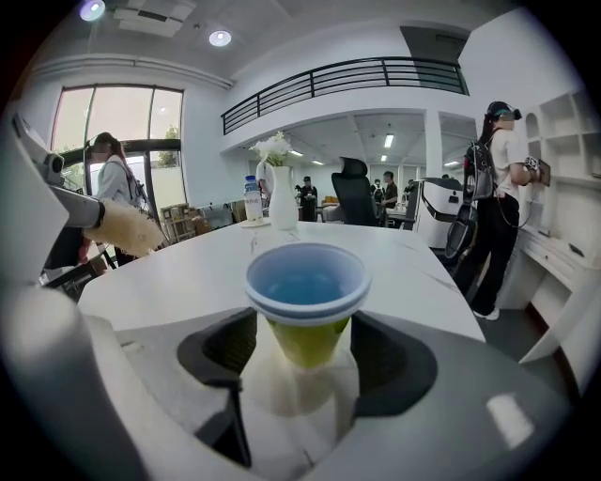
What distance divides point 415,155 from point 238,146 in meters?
6.169

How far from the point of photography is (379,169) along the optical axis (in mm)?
5036

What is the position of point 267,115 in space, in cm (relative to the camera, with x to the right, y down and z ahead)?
(-79.3, -287.5, 258.7)

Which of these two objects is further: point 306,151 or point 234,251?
point 306,151

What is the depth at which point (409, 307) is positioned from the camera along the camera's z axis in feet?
0.442

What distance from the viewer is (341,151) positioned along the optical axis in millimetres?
4711

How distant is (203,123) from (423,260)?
17.126 feet

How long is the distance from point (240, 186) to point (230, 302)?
507.2 centimetres

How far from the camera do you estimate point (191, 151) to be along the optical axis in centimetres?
285.2

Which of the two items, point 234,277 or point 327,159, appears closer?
point 234,277

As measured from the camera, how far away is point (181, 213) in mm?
2220

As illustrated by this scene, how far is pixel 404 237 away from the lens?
13.70 inches

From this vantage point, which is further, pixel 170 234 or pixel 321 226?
pixel 170 234

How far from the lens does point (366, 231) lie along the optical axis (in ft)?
1.334

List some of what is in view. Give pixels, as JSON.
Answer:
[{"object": "cup", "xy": [309, 292]}]

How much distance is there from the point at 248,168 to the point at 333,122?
324.7 cm

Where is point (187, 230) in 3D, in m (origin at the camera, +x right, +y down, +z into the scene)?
(-2.349, -0.191, 2.447)

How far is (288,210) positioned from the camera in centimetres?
44.4
